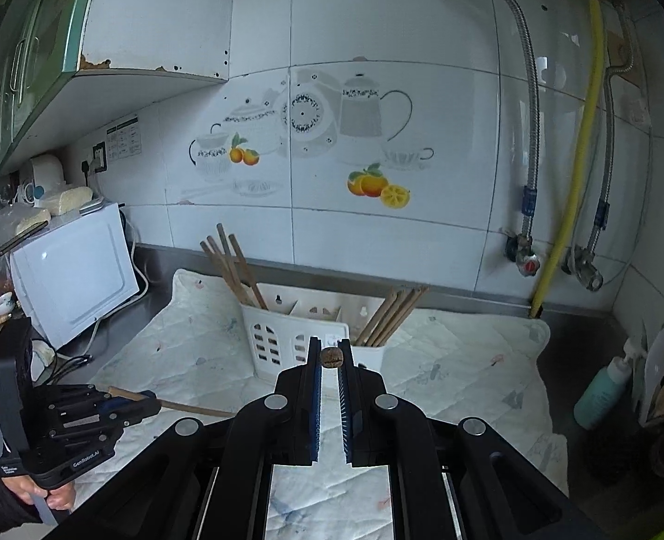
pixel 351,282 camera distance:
49.8 cm
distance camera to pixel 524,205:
34.3 cm
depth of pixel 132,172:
57.7 cm
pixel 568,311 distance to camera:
38.3 cm
